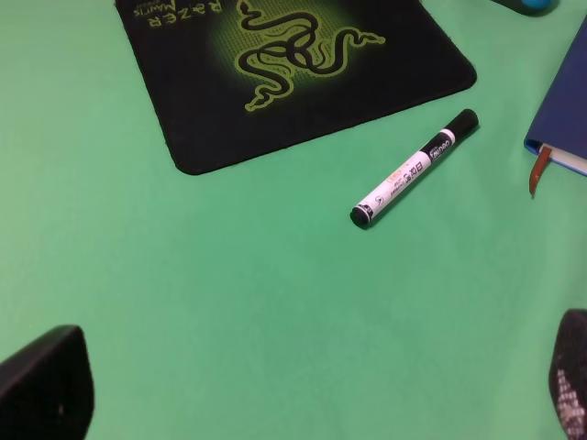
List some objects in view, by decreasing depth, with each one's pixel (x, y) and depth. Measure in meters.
- black mouse pad: [228, 82]; 0.493 m
- black and white marker: [467, 121]; 0.461 m
- dark blue notebook: [559, 124]; 0.453 m

